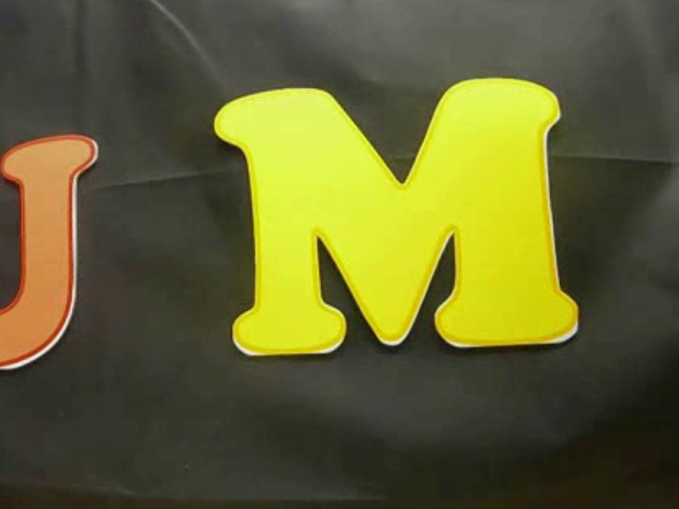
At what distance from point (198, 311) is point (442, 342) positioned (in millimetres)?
225

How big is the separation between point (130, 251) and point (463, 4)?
0.45m

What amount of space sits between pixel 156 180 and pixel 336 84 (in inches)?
7.64

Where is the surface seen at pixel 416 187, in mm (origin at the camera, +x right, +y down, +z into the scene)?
(71, -70, 472)

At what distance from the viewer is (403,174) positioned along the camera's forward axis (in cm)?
47.7

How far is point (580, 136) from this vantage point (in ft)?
1.66

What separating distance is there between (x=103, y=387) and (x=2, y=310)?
0.434 feet

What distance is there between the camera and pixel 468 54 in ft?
1.62

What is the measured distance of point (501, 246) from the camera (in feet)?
1.58

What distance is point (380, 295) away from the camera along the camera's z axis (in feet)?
1.53

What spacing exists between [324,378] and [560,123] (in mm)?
380

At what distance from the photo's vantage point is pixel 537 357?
18.96 inches

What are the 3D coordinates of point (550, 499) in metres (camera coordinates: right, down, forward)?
(0.248, 0.284, 0.484)

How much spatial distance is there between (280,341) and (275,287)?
2.15 inches

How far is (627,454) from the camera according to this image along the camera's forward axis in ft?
1.64

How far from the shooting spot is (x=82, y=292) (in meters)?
0.43

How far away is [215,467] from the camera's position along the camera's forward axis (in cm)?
44.4

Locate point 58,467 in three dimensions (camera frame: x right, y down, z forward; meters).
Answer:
(-0.272, 0.235, 0.419)
